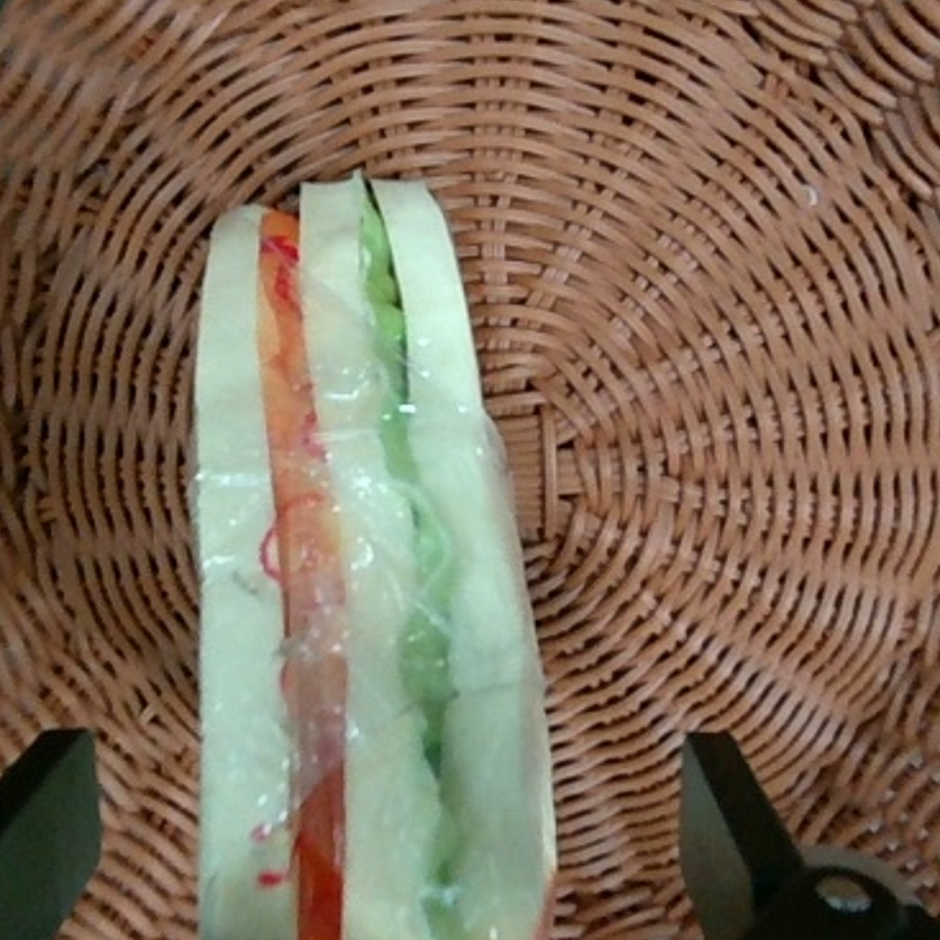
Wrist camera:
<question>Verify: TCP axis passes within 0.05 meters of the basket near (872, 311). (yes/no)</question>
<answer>no</answer>
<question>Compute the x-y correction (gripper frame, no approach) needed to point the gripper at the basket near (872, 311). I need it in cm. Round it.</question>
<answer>right by 10, then up by 7</answer>
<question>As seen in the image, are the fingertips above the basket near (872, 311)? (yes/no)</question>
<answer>no</answer>
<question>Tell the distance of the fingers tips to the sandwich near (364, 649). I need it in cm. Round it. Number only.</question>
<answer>3</answer>
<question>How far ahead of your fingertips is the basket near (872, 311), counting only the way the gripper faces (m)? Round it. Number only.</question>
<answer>0.06</answer>
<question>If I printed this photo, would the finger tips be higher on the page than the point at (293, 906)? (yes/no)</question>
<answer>yes</answer>
